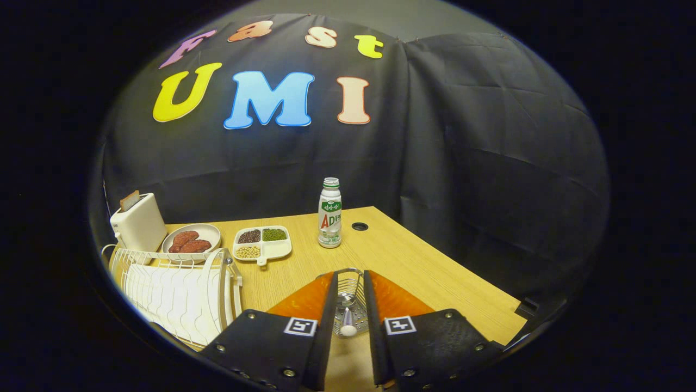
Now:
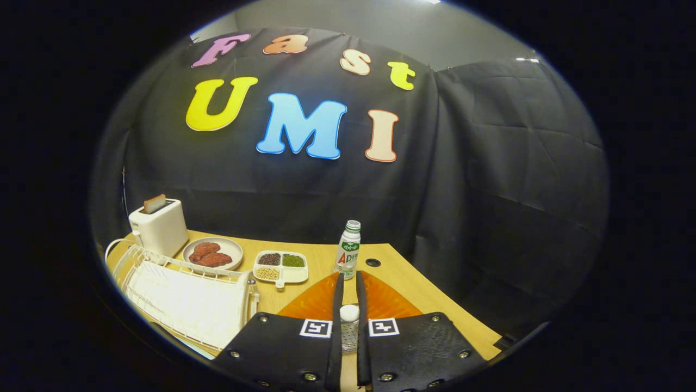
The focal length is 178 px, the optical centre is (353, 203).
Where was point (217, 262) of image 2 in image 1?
[196, 249]
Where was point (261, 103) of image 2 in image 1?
[225, 84]
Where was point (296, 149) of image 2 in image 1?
[264, 120]
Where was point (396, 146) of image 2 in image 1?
[369, 109]
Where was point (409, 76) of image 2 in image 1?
[377, 46]
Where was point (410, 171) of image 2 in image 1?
[386, 132]
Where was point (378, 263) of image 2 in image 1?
[366, 227]
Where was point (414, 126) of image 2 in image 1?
[385, 89]
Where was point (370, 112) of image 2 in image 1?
[338, 79]
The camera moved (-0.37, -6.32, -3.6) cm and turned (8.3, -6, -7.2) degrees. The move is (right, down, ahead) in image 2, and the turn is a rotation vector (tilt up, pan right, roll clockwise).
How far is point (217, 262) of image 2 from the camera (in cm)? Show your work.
Match in image 1: (196, 249)
Lens distortion: too large to triangulate
Depth: about 37.5 cm
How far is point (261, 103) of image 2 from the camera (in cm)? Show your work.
Match in image 1: (225, 84)
Lens distortion: too large to triangulate
Depth: about 56.3 cm
